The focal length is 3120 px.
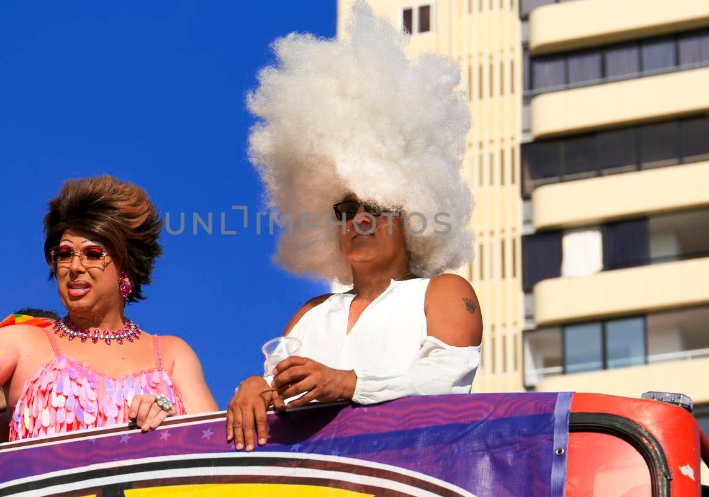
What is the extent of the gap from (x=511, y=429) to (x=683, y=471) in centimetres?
54

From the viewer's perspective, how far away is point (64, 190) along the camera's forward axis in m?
10.9

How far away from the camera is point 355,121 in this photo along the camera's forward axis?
10459mm

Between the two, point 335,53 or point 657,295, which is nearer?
point 335,53

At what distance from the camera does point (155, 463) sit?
8.33 m

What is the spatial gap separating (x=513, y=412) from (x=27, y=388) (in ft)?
9.72

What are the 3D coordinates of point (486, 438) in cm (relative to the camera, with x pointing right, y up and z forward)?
(32, -46, 758)

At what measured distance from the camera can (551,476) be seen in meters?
7.29

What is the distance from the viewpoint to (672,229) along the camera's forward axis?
61.4 m

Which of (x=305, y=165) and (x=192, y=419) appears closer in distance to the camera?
(x=192, y=419)

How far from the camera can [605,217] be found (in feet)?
203

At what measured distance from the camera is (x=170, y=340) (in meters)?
11.0

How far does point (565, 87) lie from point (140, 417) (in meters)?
56.8

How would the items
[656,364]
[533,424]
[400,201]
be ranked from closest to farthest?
[533,424], [400,201], [656,364]

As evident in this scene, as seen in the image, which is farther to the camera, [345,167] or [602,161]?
[602,161]

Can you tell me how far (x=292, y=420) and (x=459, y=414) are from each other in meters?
0.67

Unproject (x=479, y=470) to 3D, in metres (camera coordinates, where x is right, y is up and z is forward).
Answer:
(0.30, -0.53, 7.48)

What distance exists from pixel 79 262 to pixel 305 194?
819mm

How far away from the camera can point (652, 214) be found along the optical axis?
61470 mm

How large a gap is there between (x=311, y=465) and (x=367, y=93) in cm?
279

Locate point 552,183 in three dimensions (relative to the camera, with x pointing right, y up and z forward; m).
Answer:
(4.06, 1.34, 64.06)

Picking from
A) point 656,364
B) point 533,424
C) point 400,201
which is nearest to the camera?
point 533,424

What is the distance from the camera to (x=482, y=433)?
761cm
